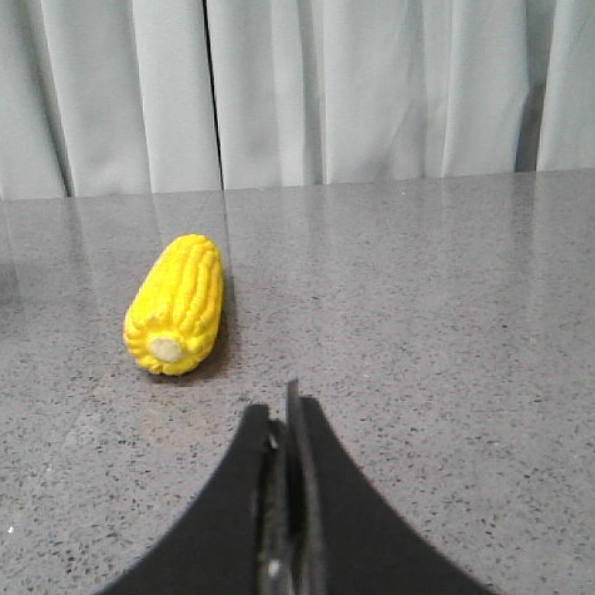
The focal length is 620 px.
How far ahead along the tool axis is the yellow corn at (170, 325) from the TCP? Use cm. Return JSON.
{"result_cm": 19.9}
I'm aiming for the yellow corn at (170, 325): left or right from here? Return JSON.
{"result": "left"}
